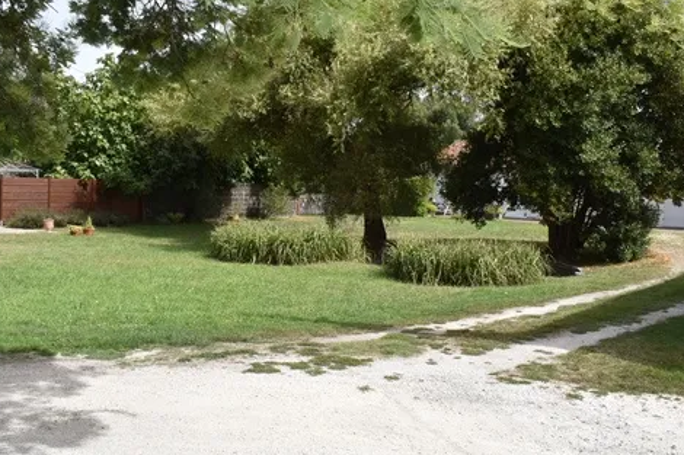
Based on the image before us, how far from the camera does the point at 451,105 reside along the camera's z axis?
19030 mm

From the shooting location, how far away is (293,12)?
4.58 metres

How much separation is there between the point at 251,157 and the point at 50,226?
9267 mm

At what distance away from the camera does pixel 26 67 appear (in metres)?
7.45

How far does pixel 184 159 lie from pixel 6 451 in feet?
90.6

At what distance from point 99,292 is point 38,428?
26.9 ft

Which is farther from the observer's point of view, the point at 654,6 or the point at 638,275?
the point at 638,275

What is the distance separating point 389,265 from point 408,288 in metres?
2.35

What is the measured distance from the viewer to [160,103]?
22072mm

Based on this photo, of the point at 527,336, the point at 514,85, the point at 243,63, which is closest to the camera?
the point at 243,63

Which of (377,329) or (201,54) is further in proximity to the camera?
(377,329)

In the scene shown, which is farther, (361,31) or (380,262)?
(380,262)

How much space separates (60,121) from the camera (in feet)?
25.5

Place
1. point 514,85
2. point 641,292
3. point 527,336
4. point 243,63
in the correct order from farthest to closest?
1. point 514,85
2. point 641,292
3. point 527,336
4. point 243,63

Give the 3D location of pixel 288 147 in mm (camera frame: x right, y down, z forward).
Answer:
(-1196, -1800, 20754)

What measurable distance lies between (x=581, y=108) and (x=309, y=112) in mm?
5600

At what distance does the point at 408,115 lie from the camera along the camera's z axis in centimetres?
1940

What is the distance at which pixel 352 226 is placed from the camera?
25158mm

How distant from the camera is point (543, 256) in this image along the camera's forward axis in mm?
20421

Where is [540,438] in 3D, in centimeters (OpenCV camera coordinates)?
(141, 150, 664)

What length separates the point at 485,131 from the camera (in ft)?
66.5

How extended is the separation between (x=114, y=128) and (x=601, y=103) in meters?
18.8

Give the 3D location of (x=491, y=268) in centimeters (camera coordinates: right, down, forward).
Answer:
(282, 77, 1764)
